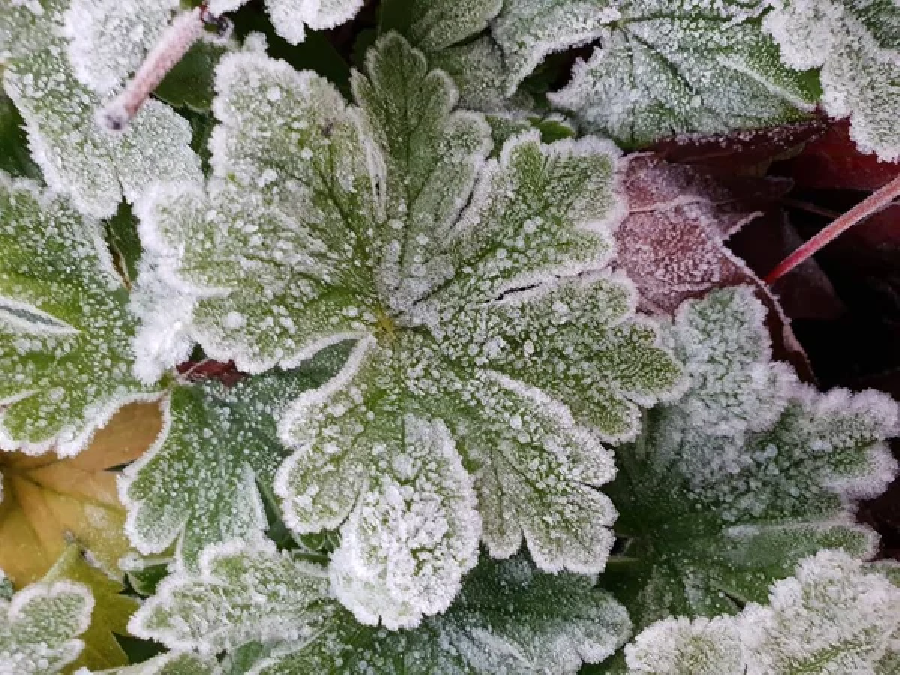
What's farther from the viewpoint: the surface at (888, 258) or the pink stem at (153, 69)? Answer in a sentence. That's the surface at (888, 258).
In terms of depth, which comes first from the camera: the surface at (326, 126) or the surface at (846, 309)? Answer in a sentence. The closer one is the surface at (326, 126).
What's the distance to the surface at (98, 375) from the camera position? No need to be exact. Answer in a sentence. I'd estimate 257 millimetres.
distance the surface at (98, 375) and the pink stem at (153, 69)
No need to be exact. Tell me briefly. 59 millimetres or so.
